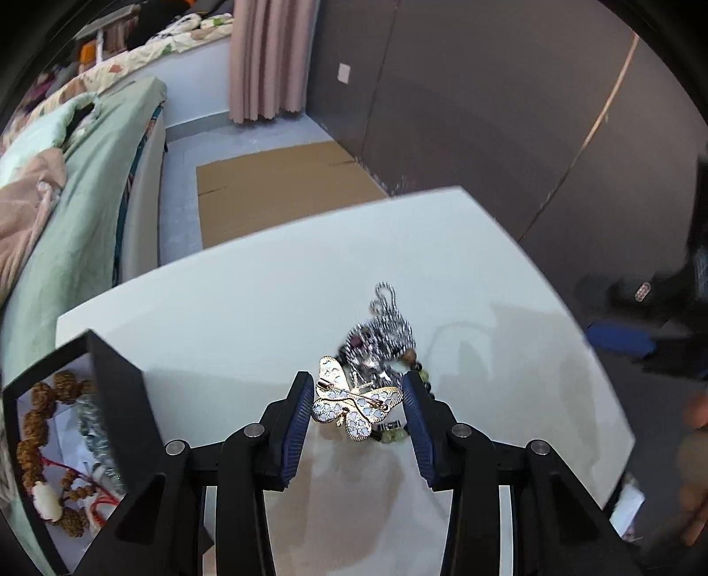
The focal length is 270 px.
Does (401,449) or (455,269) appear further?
(455,269)

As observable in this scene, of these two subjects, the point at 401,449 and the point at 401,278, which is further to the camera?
the point at 401,278

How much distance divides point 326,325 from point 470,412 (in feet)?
0.36

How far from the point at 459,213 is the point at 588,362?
20.3cm

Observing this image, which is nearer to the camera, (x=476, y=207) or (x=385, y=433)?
(x=385, y=433)

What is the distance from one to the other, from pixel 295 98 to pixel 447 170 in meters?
1.06

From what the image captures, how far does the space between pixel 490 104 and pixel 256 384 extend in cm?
73.7

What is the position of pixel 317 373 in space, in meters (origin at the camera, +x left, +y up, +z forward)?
(0.023, -0.038, 0.156)

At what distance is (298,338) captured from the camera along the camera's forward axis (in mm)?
165

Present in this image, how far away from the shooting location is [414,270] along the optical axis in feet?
0.68

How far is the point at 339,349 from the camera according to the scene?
0.16 meters

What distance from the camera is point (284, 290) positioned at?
181 mm

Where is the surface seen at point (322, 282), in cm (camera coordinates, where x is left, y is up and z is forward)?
(2.4, 1.8, 18.9)

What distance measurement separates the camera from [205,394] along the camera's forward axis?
0.447ft

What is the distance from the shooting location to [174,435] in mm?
119

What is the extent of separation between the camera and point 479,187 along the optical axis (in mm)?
618

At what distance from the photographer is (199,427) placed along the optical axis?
12.6 centimetres

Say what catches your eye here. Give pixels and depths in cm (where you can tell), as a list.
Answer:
- gold butterfly brooch (354, 401): 13.1 cm
- white table (248, 310): 16.8 cm
- dark wall (487, 111): 48.4 cm
- black jewelry box (120, 399)
- silver ball chain (385, 324)
